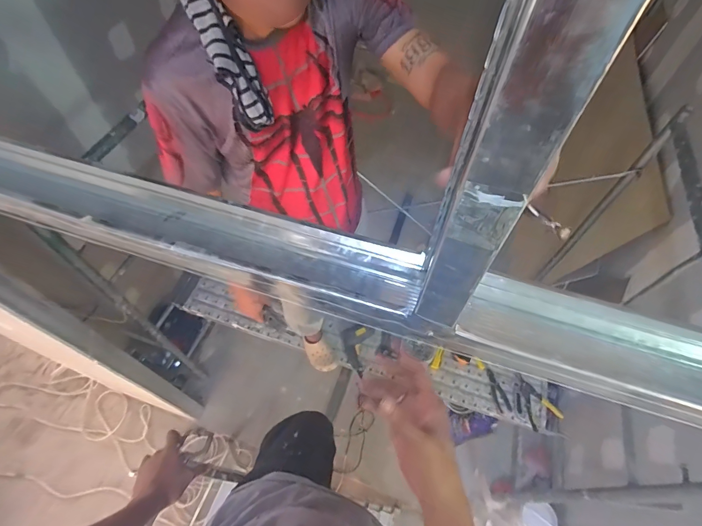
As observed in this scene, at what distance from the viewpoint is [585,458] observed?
161.6 centimetres

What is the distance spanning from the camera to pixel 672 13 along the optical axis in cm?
187.0

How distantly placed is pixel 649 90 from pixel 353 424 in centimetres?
239.7

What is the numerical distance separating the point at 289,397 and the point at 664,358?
2124mm

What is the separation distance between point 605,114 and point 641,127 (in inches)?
9.92

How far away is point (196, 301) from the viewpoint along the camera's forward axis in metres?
1.705

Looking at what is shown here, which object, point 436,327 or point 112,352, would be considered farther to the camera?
point 112,352

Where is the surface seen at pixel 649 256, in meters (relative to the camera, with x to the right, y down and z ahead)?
(1.294, -0.029, 1.599)

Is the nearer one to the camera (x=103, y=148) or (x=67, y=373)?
(x=103, y=148)

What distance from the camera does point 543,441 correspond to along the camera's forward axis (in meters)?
1.877

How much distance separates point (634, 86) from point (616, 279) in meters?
1.192

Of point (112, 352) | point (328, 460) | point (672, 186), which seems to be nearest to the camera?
point (328, 460)

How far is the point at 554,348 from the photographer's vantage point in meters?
0.327

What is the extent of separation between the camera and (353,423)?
80.27 inches

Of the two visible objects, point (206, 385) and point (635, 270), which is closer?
point (635, 270)

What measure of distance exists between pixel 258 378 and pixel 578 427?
1.669 m

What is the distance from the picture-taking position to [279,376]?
2.220m

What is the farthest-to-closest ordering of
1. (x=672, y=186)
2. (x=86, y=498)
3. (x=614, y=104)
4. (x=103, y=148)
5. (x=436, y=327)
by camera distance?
(x=614, y=104)
(x=86, y=498)
(x=672, y=186)
(x=103, y=148)
(x=436, y=327)

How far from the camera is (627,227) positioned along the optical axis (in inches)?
68.24

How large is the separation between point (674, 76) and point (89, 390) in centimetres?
353.1

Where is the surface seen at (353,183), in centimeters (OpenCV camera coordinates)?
(0.5, -18.8, 87.2)

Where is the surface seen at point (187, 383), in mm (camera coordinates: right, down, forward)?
(-967, 712, 2183)

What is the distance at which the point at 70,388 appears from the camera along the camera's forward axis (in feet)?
6.941
